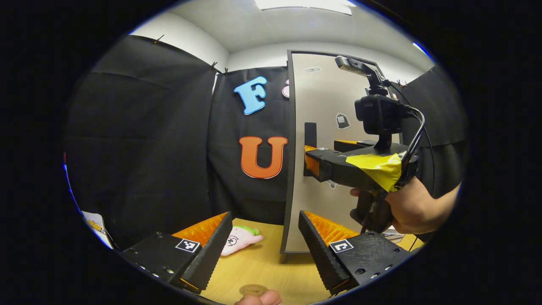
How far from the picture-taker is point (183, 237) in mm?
72

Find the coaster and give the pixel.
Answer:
[253, 289]

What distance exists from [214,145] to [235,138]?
157mm

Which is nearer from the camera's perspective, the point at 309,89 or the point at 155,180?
the point at 309,89

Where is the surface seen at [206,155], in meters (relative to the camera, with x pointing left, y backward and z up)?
(0.428, -0.851, -0.011)

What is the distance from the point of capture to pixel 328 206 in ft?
1.061

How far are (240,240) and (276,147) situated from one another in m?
0.578

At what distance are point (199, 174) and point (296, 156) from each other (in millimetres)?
702

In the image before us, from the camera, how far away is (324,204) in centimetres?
32.6

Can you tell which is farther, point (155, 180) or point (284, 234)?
point (155, 180)

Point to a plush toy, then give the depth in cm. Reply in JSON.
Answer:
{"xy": [238, 239], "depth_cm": 43.8}

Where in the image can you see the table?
[271,267]

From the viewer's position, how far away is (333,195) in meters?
0.323

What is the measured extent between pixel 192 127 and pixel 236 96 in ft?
1.364

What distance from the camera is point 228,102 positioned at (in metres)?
0.888

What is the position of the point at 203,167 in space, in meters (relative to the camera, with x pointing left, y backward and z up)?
(0.437, -0.807, -0.099)

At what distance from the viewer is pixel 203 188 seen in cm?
80.3

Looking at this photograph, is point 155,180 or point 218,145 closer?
point 155,180

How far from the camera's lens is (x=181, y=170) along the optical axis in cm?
68.5

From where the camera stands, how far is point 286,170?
756 mm
